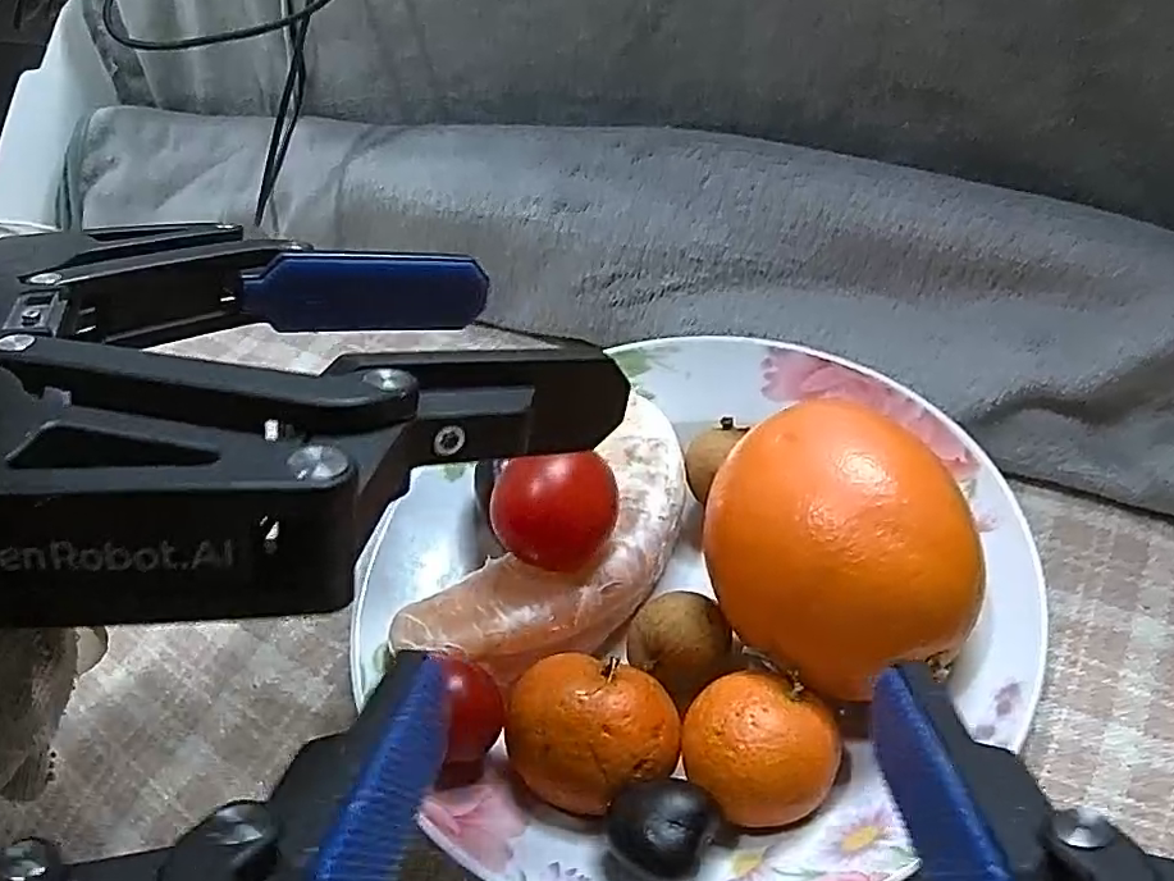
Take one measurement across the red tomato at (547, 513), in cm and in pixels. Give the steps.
True size ~ 3.2 cm
Endpoints: (489, 513), (617, 513)
Apparent size = 617 - 489 = 128 px
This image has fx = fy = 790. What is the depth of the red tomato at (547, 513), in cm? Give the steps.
Distance from the camera = focal length * true size / apparent size = 790 * 3.2 / 128 = 19.8 cm
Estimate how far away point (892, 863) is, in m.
0.144
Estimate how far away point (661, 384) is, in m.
0.253
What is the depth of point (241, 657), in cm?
23.0
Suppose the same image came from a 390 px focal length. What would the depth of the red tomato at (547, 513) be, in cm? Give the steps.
Distance from the camera = focal length * true size / apparent size = 390 * 3.2 / 128 = 9.8 cm
